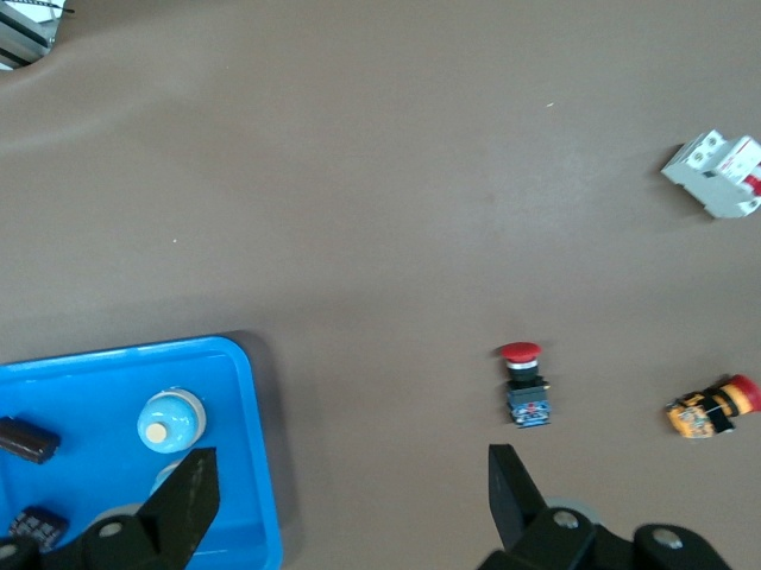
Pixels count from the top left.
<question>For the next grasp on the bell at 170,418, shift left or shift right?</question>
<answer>Relative to the end effector, the bell at 170,418 falls on the left.</answer>
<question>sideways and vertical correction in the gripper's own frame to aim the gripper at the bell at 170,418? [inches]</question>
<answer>To center the bell at 170,418 on the tool axis, the gripper moves 7.7 in left and 4.1 in down.</answer>
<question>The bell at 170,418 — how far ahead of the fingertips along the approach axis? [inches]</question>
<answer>The bell at 170,418 lies ahead of the gripper tips, along the gripper axis, by 11.0 in.</answer>
